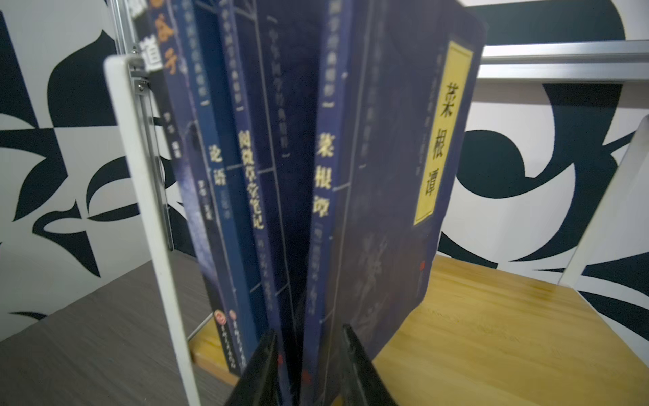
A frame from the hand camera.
Question: If the yellow title label at (442, 139) is tapped gently on its left side as the camera sees it, so it shifts a bit, are the white frame post at (147, 210) and the yellow title label at (442, 139) closer together or further apart afterwards?
Answer: further apart

Question: Suppose each object is pasted where the other one was. Is the white frame post at (147, 210) now to the right or left of the yellow title label at (442, 139)?
Answer: right

